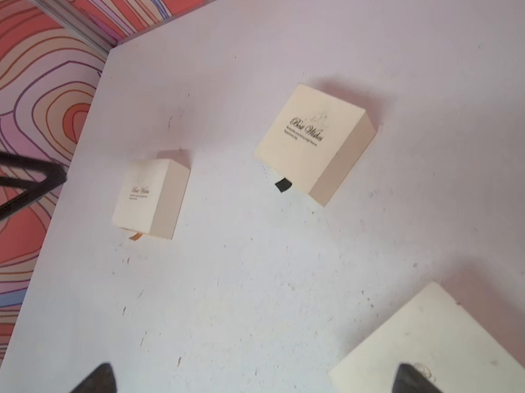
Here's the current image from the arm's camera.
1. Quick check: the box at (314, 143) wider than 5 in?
no
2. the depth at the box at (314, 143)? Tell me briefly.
Depth: 10.6 in.
